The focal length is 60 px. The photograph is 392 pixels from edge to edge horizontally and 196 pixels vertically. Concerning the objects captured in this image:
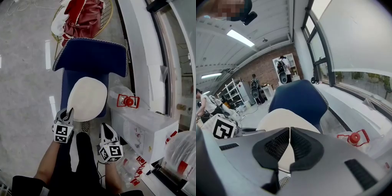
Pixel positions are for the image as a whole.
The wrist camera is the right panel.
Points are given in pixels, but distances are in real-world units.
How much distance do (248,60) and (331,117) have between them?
14.752ft

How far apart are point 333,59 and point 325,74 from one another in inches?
28.10

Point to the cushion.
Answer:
(280, 117)

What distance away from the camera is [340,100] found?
31.57 inches

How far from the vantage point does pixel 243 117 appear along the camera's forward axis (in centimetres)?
201.4

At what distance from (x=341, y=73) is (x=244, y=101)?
4870 mm

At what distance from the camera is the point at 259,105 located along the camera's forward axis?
290.1cm

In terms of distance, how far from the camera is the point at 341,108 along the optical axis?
79.7 cm

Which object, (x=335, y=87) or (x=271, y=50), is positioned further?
(x=271, y=50)

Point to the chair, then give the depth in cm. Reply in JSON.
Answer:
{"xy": [298, 98], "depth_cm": 42.6}

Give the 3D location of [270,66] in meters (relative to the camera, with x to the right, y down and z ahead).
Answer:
(-1.374, -1.886, 3.039)

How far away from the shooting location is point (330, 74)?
1255 mm

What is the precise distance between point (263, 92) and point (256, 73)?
135.9 centimetres

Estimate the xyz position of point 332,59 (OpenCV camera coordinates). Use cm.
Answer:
(91.5, -90.6, 109.0)

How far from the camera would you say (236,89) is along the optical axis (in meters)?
2.718

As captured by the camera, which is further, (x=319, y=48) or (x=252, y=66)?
(x=252, y=66)

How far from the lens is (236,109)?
2.367 m

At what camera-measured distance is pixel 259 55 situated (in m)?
2.555

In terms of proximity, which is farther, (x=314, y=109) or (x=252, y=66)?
(x=252, y=66)
